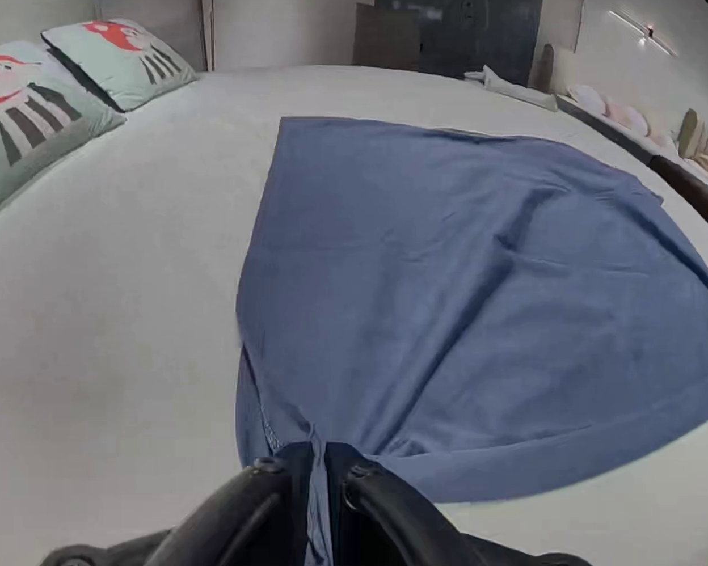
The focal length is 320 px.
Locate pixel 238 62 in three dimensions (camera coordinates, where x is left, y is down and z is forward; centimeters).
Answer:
(87.9, -181.2, 212.4)

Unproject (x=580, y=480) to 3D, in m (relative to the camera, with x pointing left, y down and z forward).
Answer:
(-0.134, 0.108, 0.133)

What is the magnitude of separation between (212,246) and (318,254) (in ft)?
0.25

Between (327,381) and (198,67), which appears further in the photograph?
(198,67)

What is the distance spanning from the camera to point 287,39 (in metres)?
2.07

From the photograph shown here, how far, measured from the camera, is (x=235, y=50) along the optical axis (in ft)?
6.74

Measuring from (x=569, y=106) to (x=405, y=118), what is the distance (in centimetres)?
261.5

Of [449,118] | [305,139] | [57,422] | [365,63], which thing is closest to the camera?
[57,422]

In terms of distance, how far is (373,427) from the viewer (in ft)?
0.49

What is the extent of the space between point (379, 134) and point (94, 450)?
0.43m

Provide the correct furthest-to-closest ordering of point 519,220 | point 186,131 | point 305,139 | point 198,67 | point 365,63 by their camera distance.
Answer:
point 198,67, point 365,63, point 186,131, point 305,139, point 519,220

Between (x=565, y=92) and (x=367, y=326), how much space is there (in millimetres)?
3248

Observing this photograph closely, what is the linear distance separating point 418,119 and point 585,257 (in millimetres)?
360

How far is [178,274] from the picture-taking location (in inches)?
7.64

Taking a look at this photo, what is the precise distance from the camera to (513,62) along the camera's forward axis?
89.61 inches

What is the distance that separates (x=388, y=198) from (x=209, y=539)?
0.26 metres

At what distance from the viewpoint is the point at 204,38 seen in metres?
1.88

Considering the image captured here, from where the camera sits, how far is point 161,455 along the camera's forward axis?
0.12m

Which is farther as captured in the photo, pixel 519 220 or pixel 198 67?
pixel 198 67

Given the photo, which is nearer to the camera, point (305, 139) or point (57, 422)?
point (57, 422)

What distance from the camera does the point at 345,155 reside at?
13.19 inches

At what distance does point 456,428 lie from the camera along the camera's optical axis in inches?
6.00

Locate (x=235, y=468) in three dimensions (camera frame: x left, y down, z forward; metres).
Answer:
(0.051, 0.082, 0.119)
